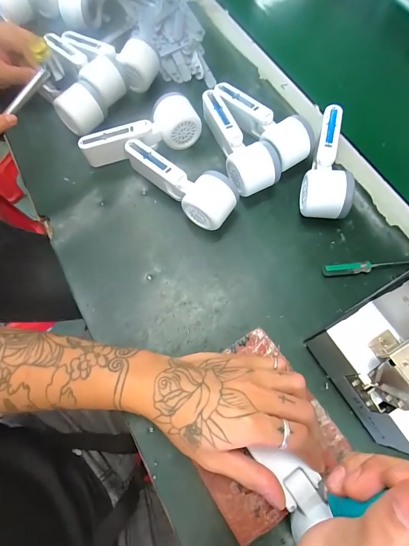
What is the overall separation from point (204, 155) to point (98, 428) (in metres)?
0.451

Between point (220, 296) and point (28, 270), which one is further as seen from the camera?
point (28, 270)

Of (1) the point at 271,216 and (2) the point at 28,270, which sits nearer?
(1) the point at 271,216

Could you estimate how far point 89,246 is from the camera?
0.419 metres

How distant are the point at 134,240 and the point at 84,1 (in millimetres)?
444

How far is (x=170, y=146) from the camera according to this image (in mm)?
457

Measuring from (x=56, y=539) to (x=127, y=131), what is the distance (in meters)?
0.485

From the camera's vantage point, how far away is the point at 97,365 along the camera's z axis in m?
0.285

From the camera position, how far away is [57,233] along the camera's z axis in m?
0.419

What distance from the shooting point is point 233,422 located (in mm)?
242

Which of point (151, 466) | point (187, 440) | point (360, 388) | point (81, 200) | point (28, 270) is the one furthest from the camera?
point (28, 270)

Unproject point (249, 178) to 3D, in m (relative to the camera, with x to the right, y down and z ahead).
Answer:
(0.060, -0.124, 0.414)

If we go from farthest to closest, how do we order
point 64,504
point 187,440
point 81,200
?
point 81,200 > point 64,504 > point 187,440

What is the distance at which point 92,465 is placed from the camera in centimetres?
43.6

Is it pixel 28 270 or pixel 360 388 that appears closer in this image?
pixel 360 388

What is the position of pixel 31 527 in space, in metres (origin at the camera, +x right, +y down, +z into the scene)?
(-0.180, 0.266, 0.329)

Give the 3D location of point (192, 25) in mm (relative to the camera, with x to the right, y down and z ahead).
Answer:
(-22, -438, 558)

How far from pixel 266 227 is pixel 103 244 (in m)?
0.220

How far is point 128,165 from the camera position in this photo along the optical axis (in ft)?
1.511

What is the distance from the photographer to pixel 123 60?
47.9 centimetres

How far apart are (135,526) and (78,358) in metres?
0.316

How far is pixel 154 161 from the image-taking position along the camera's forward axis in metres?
0.408

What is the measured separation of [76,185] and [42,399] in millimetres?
294
